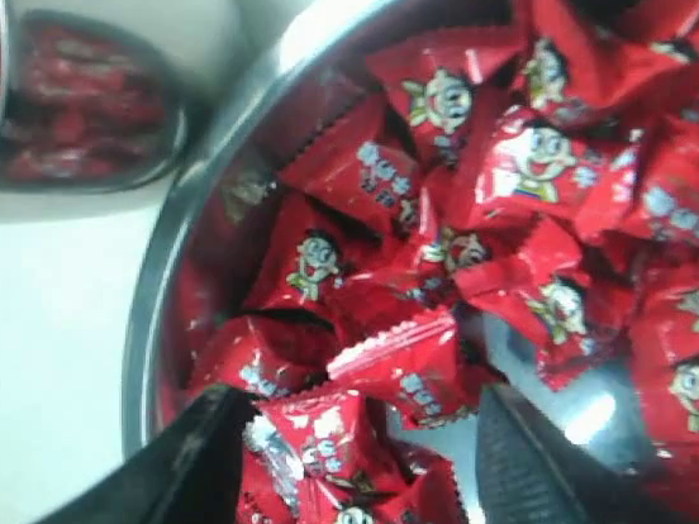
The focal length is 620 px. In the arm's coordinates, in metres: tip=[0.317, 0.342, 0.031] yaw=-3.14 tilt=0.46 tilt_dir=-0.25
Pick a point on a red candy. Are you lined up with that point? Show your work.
Red candy: pixel (432, 72)
Where the gripper would land: (398, 387)
Gap right in the image ≈ 0.004 m
Gap up in the image ≈ 0.066 m
Image right, in the arm's axes = (cos(yaw), sin(yaw)) = (cos(-3.14), sin(-3.14)) = (-1.000, -0.002)
Image up, in the arm's axes = (-sin(yaw), cos(yaw)) = (0.002, -1.000)
Move = gap right × image right + gap up × image up = 0.004 × (-1.000, -0.002) + 0.066 × (0.002, -1.000) = (-0.004, -0.066) m
Goal = tip + move = (0.317, 0.342) + (-0.004, -0.066) = (0.313, 0.276) m
Length of the move = √((-0.004)² + (-0.066)²) = 0.066 m
Lined up (within 0.02 m)? 0.066 ≥ 0.02, so no
